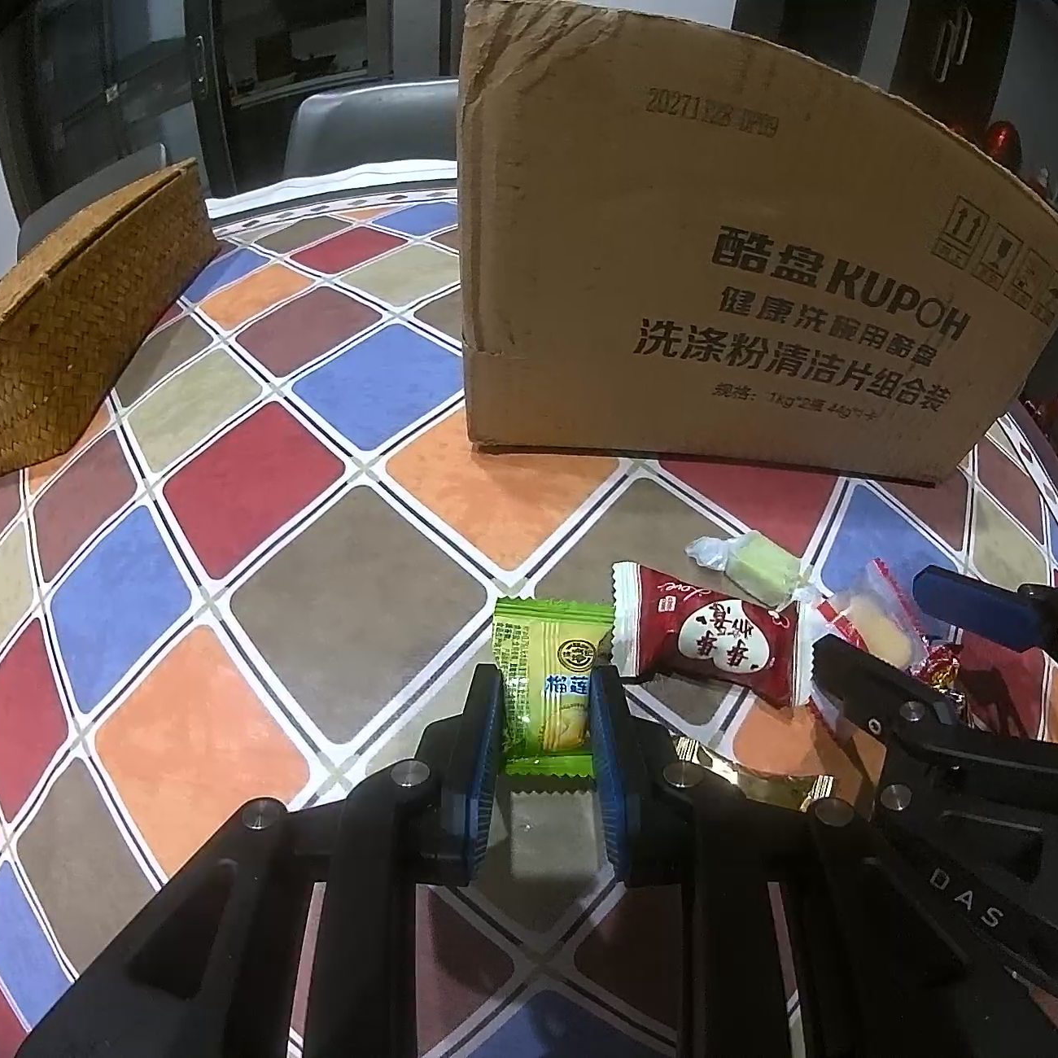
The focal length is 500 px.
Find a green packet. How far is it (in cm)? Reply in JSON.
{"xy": [544, 640], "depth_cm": 12.1}
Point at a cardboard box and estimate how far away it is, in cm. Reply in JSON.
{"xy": [724, 247], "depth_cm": 10.9}
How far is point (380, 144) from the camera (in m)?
0.420
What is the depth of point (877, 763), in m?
0.129
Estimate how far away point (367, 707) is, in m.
0.133
